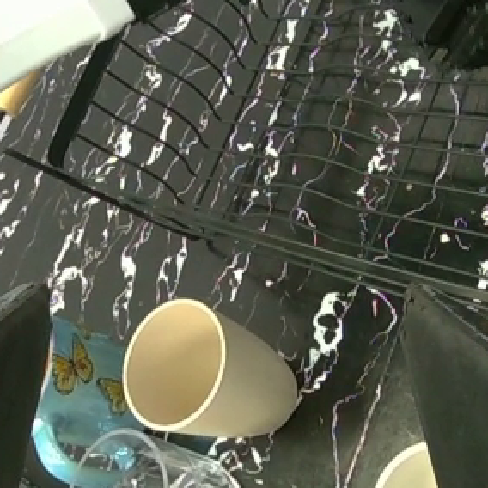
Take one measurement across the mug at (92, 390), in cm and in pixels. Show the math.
Actual size ≈ 10.7 cm
Edge pixels: (76, 483), (102, 336)
Size in pixels = √((102 − 76)² + (483 − 336)²) = 149 px
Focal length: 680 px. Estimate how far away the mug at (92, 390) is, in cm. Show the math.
Distance = focal length × actual size ÷ size in pixels = 680 × 10.7 ÷ 149 = 48.8 cm
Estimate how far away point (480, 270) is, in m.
0.422
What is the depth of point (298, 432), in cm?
45.3
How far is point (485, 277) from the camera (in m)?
0.416
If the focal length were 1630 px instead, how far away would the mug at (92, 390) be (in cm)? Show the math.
Distance = focal length × actual size ÷ size in pixels = 1630 × 10.7 ÷ 149 = 117.1 cm
